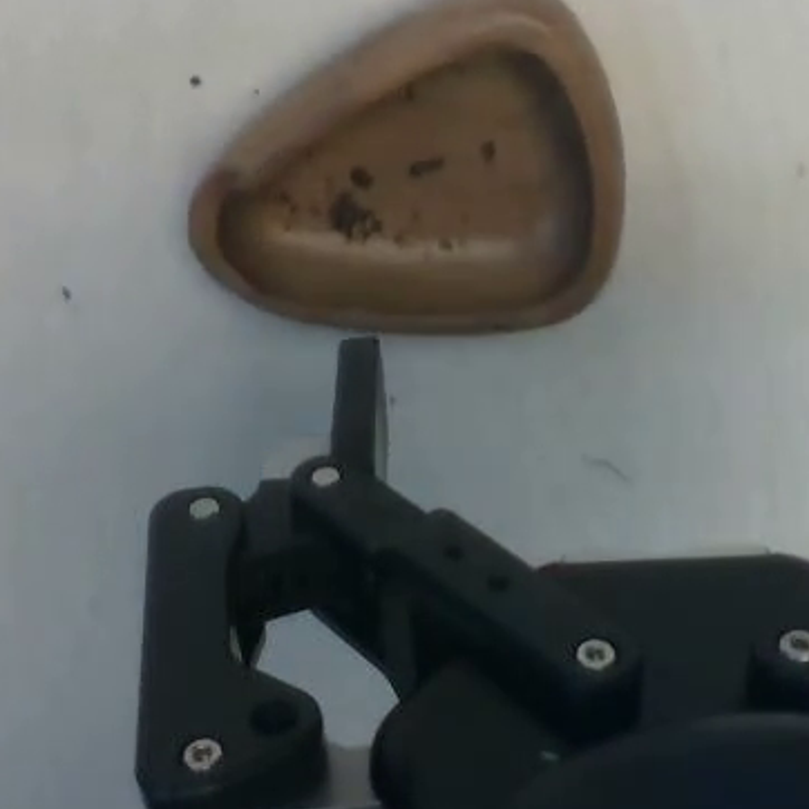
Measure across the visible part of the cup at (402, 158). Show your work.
True span ≈ 8.9 cm
Edge pixels: (217, 158), (622, 158)
Span in the image = 622 - 217 = 405 px
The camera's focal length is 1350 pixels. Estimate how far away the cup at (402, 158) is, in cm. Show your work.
Depth = focal length * true span / span in the image = 1350 * 8.9 / 405 = 29.7 cm
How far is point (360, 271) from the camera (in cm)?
31.7
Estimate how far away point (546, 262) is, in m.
0.317
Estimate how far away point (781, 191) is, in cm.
32.4
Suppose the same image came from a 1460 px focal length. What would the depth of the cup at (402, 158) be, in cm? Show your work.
Depth = focal length * true span / span in the image = 1460 * 8.9 / 405 = 32.1 cm
